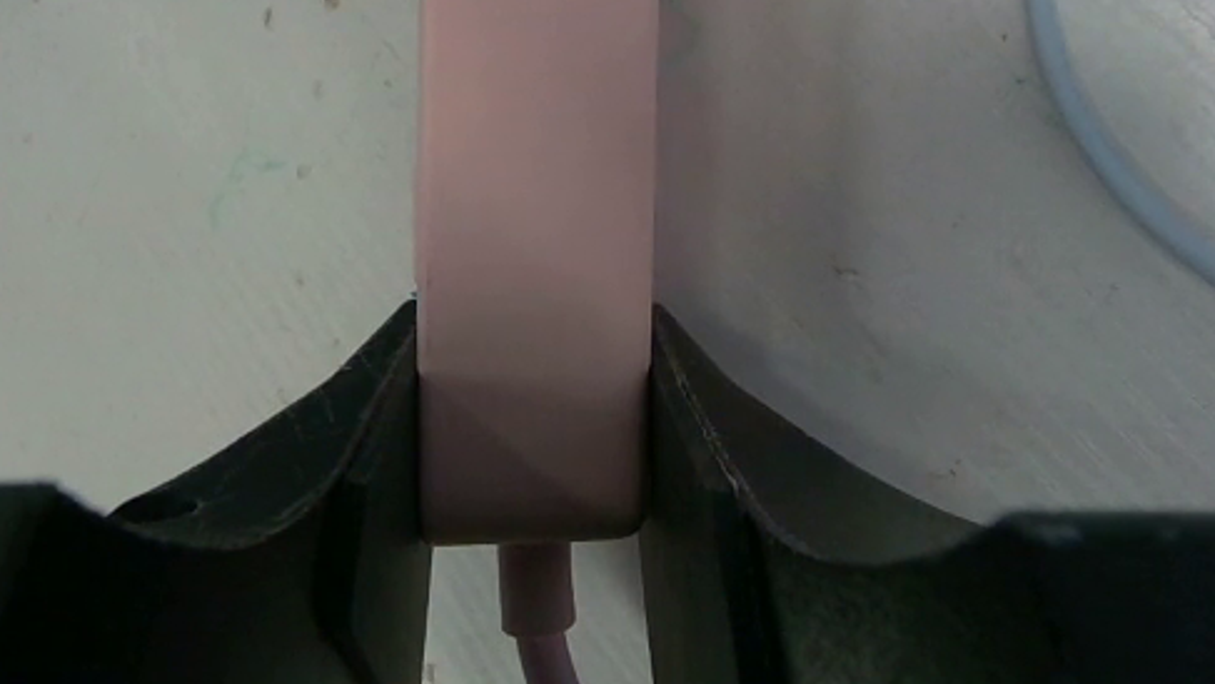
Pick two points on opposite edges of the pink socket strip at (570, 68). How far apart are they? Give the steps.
Real span ≈ 2.6 cm
Opposite edges: (422, 66), (654, 70)
Apparent span = √((654 − 422)² + (70 − 66)²) = 232 px
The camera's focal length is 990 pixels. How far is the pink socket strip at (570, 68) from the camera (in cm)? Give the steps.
Depth = focal length × real span / apparent span = 990 × 2.6 / 232 = 11.1 cm
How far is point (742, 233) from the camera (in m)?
0.144
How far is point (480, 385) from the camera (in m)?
0.112
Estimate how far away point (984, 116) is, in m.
0.128
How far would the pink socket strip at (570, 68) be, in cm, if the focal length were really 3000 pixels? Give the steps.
Depth = focal length × real span / apparent span = 3000 × 2.6 / 232 = 33.6 cm
